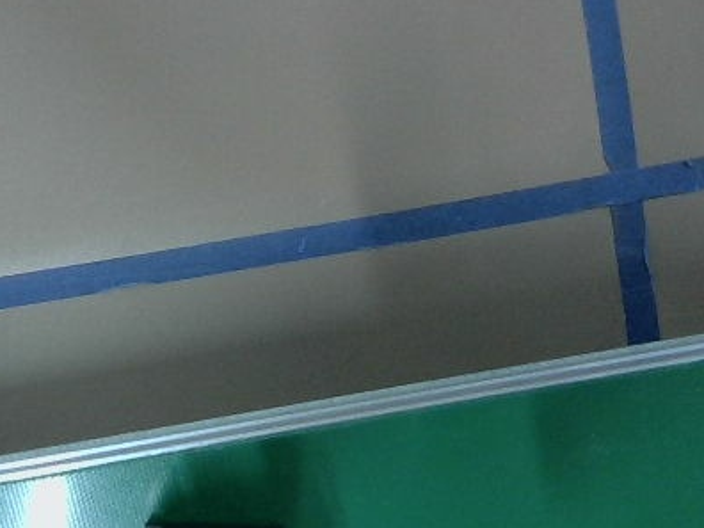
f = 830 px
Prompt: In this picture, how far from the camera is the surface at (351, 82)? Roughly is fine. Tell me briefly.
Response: The surface at (351, 82) has a depth from the camera of 26 centimetres.

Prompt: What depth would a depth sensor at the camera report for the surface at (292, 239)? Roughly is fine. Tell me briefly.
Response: In camera coordinates, the surface at (292, 239) has a depth of 26 centimetres.

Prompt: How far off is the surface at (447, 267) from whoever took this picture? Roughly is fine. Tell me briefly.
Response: From the lens, the surface at (447, 267) is about 26 centimetres away.

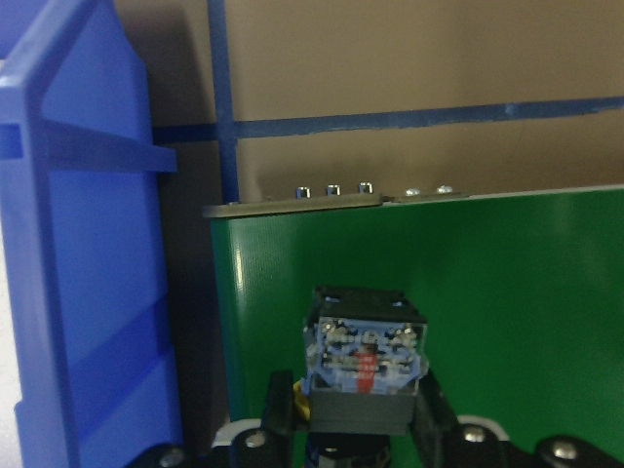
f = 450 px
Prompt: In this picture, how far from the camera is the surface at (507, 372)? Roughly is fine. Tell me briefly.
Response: The surface at (507, 372) has a depth from the camera of 19 centimetres.

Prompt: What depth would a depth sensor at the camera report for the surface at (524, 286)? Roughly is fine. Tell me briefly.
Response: In camera coordinates, the surface at (524, 286) has a depth of 18 centimetres.

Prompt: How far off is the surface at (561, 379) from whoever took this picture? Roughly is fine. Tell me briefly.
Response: From the lens, the surface at (561, 379) is about 19 centimetres away.

